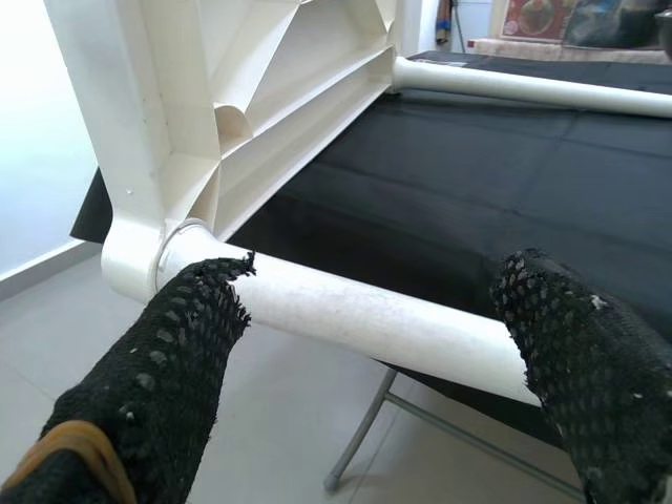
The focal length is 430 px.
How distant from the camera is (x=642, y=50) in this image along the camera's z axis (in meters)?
1.023

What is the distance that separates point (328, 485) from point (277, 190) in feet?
2.189

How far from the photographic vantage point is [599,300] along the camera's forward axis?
0.238ft

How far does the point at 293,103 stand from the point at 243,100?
0.111 metres

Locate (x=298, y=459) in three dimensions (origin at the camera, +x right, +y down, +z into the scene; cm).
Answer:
(-7.6, 42.1, 84.7)

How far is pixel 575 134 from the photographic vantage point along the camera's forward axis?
445mm

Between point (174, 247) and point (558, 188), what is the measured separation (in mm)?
294

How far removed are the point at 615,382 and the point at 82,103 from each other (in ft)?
0.800

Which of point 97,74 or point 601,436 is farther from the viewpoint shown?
point 97,74

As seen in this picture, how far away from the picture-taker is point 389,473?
2.706ft

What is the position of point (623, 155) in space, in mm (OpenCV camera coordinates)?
(270, -86, 402)

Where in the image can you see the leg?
(357, 315)

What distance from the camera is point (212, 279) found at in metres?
0.086

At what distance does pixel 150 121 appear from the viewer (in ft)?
0.724

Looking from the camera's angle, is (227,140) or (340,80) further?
(340,80)

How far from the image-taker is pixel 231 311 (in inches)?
3.61

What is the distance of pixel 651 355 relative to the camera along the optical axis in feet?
0.200

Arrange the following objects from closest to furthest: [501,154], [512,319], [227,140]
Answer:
1. [512,319]
2. [227,140]
3. [501,154]
